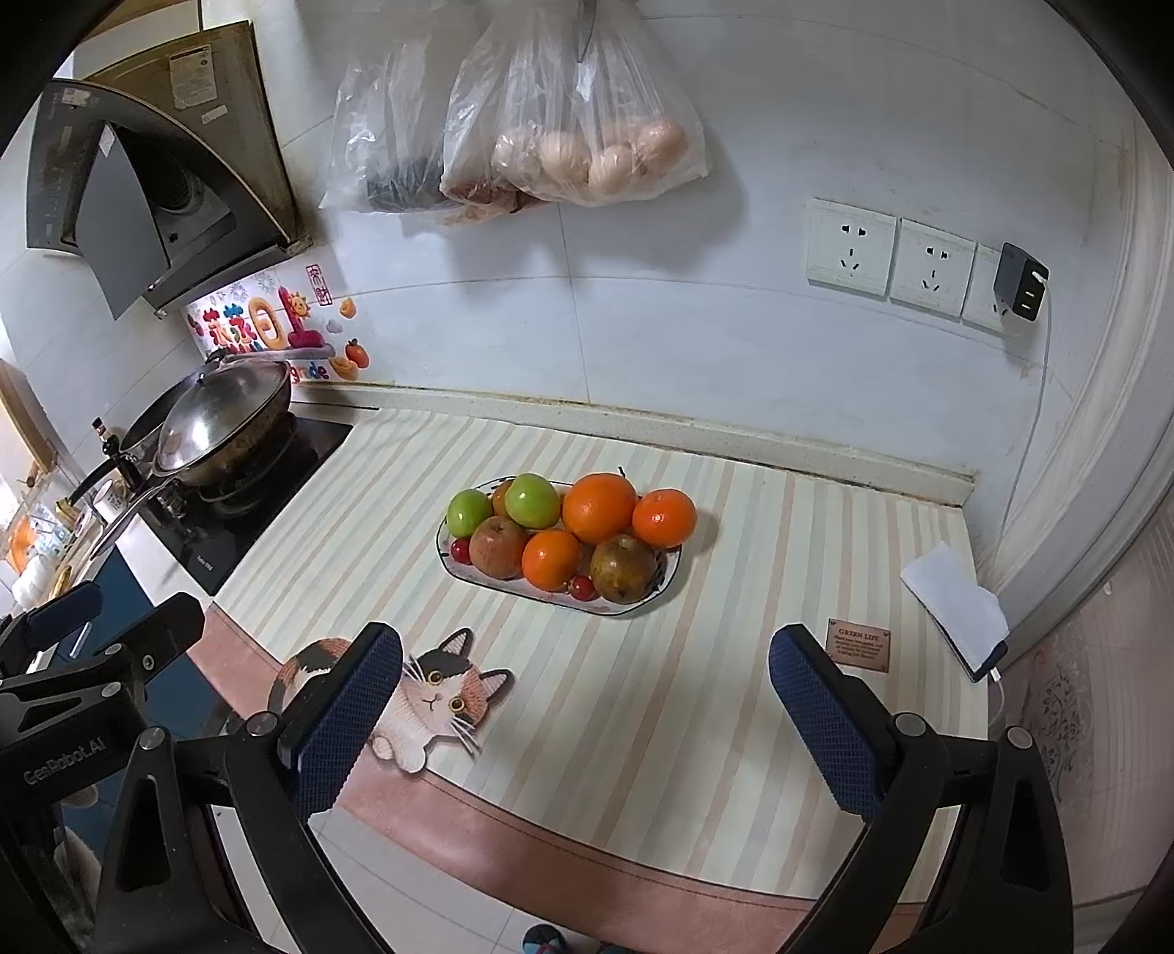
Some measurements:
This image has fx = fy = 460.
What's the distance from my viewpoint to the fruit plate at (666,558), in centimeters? 45.1 cm, roughly.
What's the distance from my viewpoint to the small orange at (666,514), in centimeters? 42.3 cm, roughly.
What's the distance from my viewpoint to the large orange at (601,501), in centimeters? 44.5 cm, roughly.
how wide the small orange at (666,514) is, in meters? 0.062 m, roughly.
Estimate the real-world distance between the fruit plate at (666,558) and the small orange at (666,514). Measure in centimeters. About 5.3 cm, straight-line.
